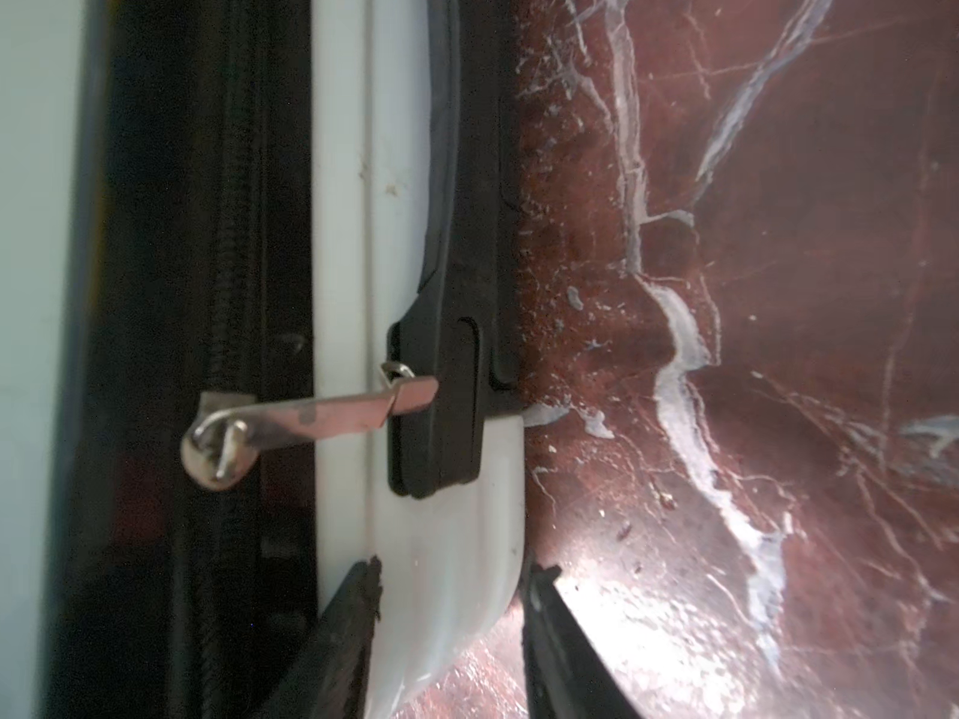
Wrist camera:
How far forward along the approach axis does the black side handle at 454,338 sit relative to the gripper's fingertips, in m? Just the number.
0.038
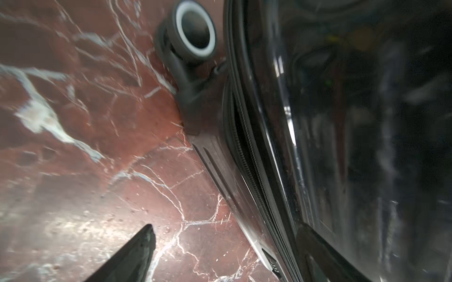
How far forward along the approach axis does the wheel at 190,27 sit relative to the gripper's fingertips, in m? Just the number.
0.127
